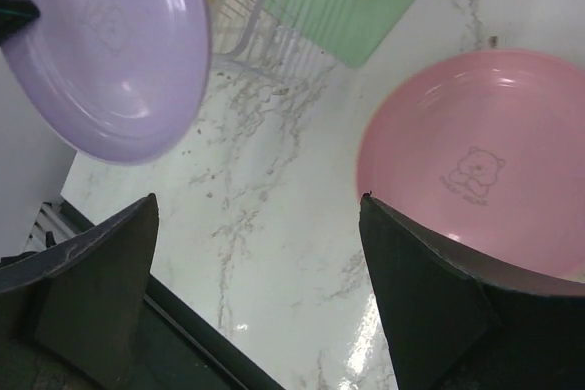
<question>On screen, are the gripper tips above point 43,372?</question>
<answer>yes</answer>
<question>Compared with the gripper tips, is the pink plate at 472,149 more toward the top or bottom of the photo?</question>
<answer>top</answer>
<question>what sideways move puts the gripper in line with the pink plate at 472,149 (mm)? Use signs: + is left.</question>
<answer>-186</answer>
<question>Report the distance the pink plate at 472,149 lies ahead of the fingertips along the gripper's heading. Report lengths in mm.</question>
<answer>139</answer>
